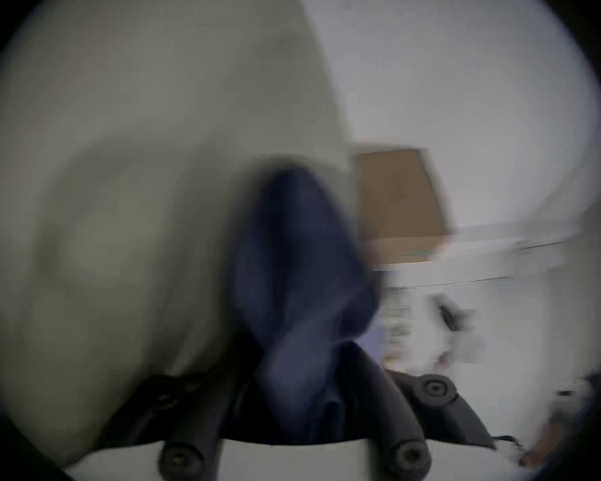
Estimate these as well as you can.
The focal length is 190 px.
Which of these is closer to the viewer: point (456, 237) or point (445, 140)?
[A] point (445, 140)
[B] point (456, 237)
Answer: A
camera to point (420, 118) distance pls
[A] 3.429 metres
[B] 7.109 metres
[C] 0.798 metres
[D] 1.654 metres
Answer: C
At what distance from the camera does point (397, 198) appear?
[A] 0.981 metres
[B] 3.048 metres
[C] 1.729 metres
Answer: A
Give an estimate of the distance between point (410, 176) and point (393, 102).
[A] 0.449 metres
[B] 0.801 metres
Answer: A
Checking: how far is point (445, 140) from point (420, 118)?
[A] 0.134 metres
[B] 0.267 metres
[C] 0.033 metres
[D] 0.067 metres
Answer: B
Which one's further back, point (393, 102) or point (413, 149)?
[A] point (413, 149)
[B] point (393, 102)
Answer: A
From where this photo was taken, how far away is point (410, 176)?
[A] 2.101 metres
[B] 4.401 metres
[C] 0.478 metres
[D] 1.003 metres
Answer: D
